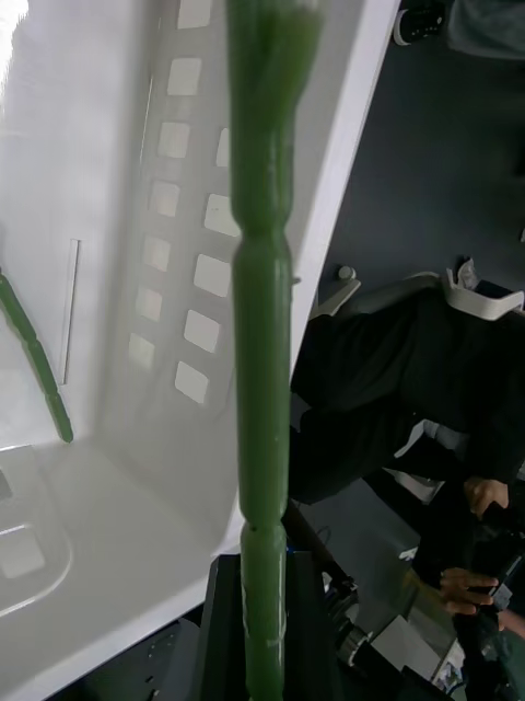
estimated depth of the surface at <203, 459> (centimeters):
19.9
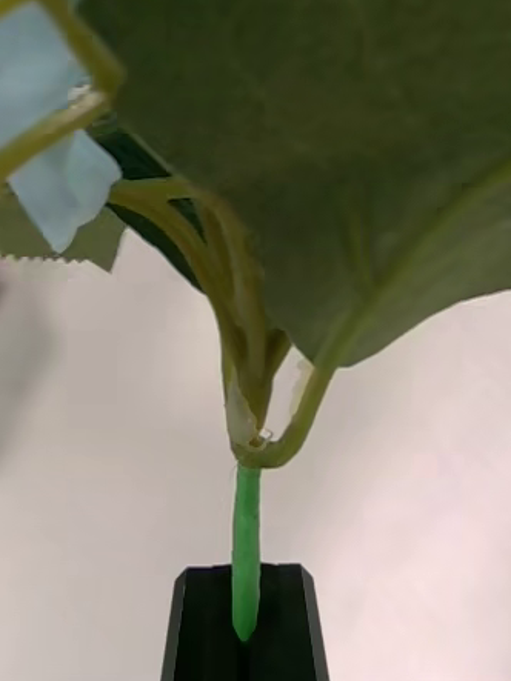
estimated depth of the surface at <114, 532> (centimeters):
23.8
